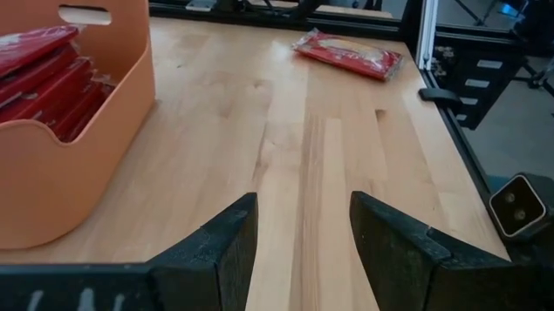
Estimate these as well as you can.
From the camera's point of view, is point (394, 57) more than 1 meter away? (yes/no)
no
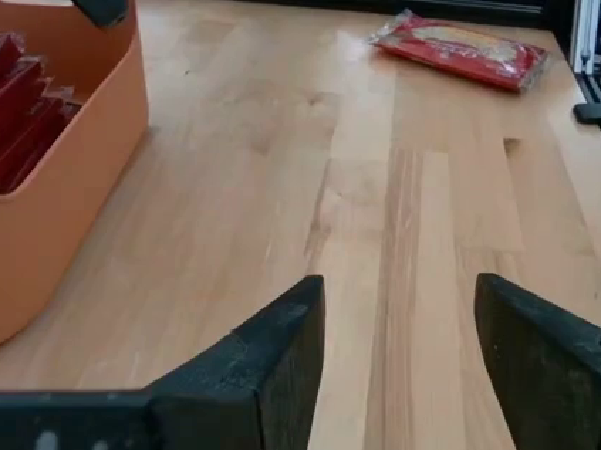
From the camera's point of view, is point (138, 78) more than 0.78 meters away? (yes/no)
no
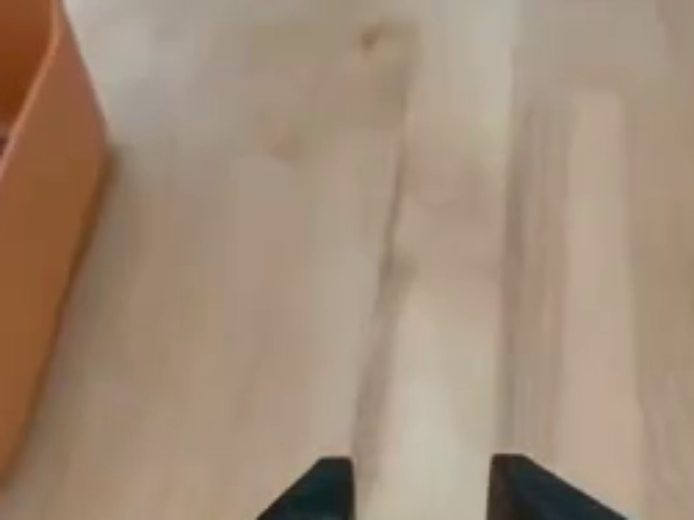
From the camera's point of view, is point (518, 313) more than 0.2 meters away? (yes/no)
yes
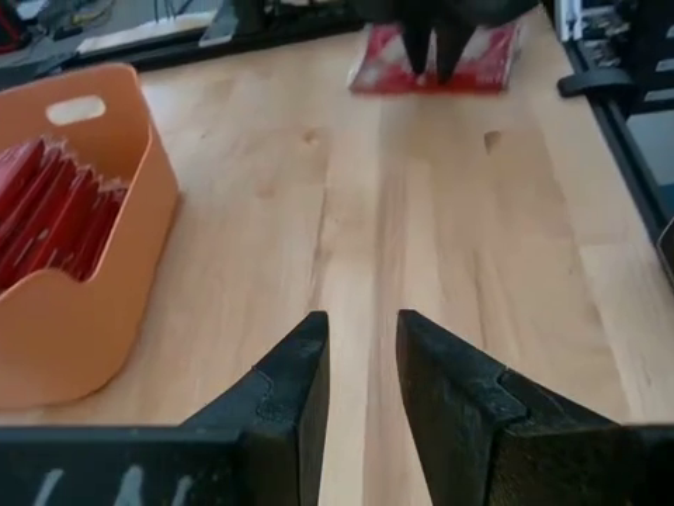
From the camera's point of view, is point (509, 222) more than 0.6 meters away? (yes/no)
no
